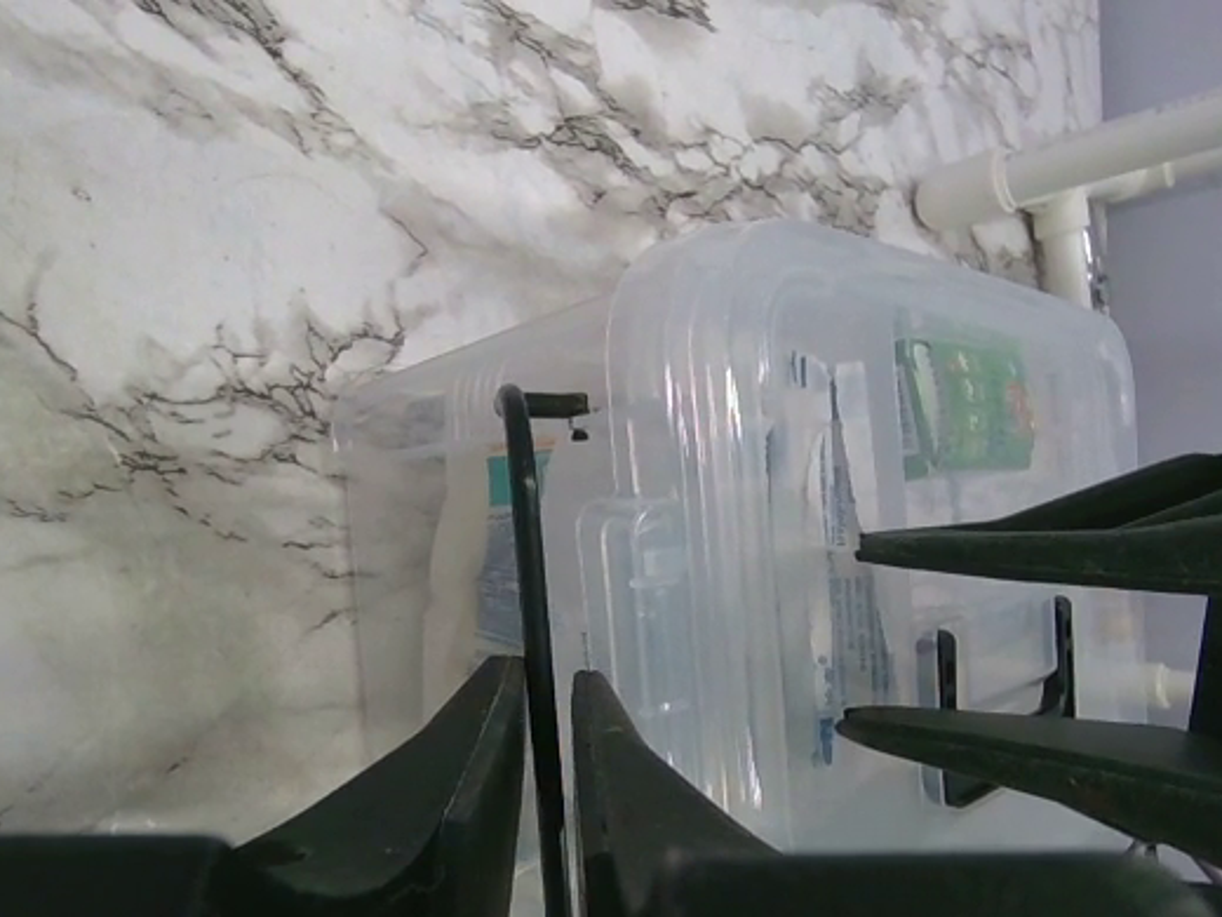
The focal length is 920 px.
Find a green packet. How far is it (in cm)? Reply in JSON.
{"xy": [962, 393], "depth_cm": 23.0}
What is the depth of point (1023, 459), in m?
0.261
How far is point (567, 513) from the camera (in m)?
0.172
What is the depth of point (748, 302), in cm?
15.8
